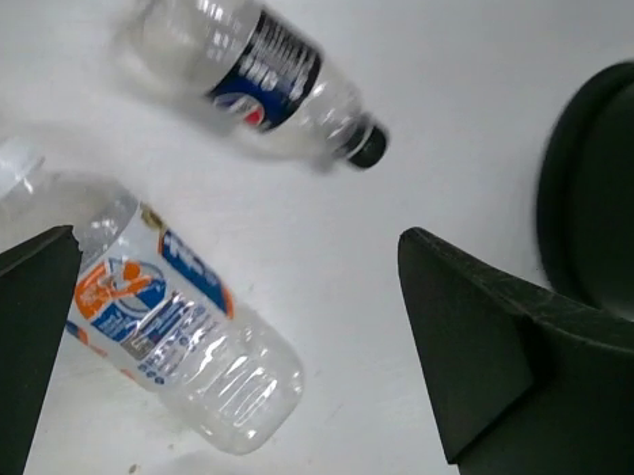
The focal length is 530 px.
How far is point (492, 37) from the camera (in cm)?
38.0
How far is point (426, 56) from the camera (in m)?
0.358
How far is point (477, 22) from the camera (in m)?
0.372
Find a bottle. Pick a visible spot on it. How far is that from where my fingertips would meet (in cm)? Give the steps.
Where the fingertips would meet: pixel (236, 238), depth ≈ 14.9 cm
Bottle: pixel (152, 308), depth ≈ 23.5 cm
Ahead = object depth − fingertip depth = 23.5 − 14.9 = 8.6 cm
Right of the fingertips ≈ -4.1 cm
Down from the fingertips ≈ 4.1 cm
Distance = √(ahead² + right² + down²) = √(8.6² + (-4.1)² + 4.1²) = 10.4 cm
